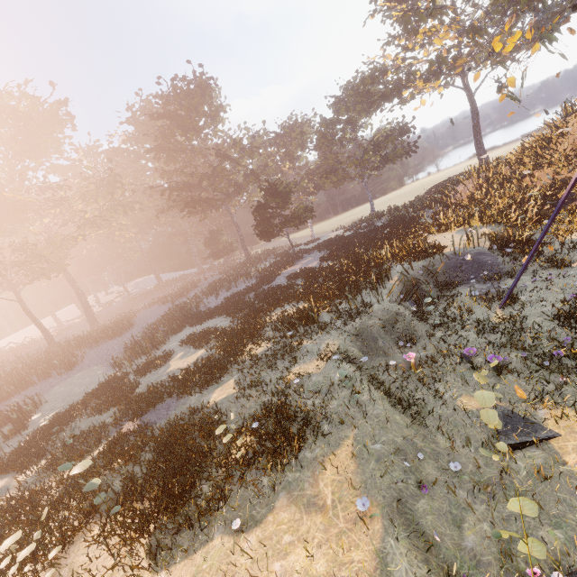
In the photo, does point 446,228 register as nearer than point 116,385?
No

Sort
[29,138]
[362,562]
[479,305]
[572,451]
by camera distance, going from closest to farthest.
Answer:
[362,562], [572,451], [479,305], [29,138]

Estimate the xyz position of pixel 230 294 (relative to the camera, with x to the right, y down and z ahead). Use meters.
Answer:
(-5.94, 0.60, 29.47)

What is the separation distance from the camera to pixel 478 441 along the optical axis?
676 centimetres

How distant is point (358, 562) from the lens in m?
4.73

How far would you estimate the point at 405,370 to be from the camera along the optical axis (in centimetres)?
977

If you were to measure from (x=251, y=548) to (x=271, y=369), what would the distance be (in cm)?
618

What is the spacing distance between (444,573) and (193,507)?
5499 millimetres

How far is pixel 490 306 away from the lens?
1145 cm

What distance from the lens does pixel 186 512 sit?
6484 mm

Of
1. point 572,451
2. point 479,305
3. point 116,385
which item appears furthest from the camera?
point 116,385

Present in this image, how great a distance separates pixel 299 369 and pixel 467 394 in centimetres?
524

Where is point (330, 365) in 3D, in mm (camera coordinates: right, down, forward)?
(1493, 2745, 10273)

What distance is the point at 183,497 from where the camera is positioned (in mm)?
7348

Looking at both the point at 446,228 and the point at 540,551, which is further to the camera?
the point at 446,228

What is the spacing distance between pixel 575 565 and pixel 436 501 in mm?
2003

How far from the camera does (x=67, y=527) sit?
7793 mm

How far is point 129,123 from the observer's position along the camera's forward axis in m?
52.2

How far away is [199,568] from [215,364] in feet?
29.4

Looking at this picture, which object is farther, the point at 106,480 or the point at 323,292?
the point at 323,292

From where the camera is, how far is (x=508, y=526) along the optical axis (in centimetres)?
515

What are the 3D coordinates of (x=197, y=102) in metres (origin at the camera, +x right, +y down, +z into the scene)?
(-11.92, -24.50, 37.97)

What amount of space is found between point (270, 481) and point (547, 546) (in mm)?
4988
